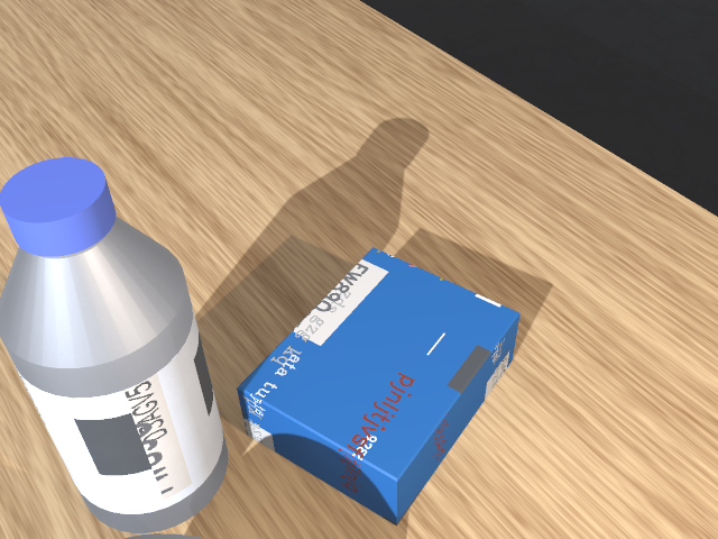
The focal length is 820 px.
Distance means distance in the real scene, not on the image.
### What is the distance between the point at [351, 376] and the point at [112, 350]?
0.109 m.

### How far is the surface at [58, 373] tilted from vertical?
1 deg.

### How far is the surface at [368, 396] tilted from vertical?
90 deg.

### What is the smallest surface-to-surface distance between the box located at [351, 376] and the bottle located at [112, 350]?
0.009 m.

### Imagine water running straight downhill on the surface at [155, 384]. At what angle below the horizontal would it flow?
90 deg.

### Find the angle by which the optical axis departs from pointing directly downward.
45 deg.

